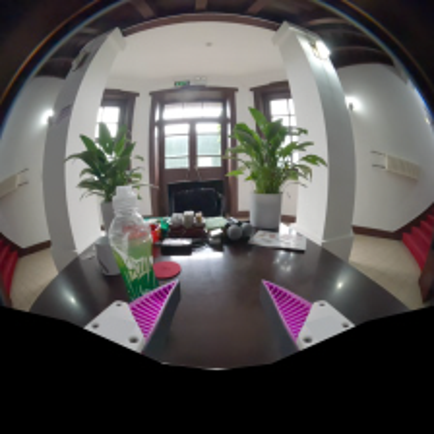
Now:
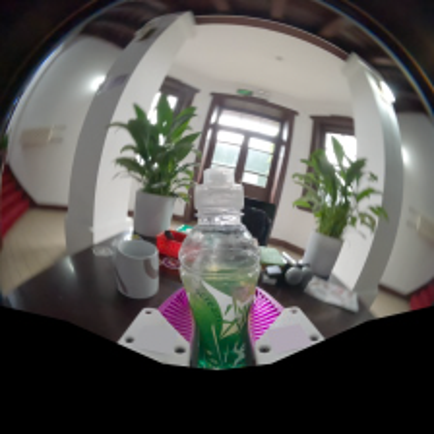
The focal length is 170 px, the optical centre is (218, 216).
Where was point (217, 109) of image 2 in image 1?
[159, 106]
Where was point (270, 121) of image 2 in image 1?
[211, 103]
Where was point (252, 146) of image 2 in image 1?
[200, 131]
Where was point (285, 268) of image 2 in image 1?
[226, 228]
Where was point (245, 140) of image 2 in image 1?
[191, 128]
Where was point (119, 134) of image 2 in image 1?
[75, 163]
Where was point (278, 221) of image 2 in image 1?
[242, 195]
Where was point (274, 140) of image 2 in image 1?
[219, 120]
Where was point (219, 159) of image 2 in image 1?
[172, 152]
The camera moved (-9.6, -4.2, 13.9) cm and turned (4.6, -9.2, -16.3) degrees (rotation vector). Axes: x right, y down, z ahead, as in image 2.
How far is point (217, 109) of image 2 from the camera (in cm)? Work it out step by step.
In image 1: (159, 106)
Lens distortion: too large to triangulate
Depth by eye ≈ 337.0 cm
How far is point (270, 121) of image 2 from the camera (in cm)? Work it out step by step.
In image 1: (211, 103)
Lens distortion: too large to triangulate
Depth by eye ≈ 330.8 cm
